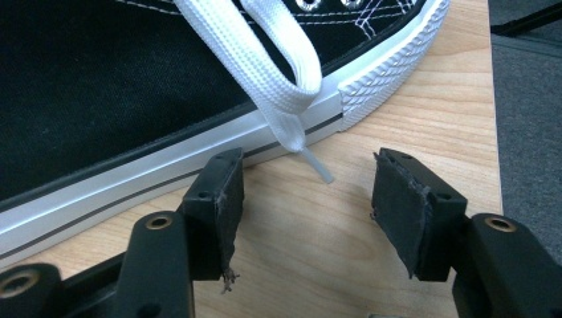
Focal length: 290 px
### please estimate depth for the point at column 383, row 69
~109 mm

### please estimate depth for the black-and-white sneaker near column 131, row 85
~80 mm

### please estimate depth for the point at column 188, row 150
~95 mm

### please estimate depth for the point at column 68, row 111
~76 mm

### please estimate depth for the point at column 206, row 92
~88 mm

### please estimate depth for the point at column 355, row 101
~111 mm

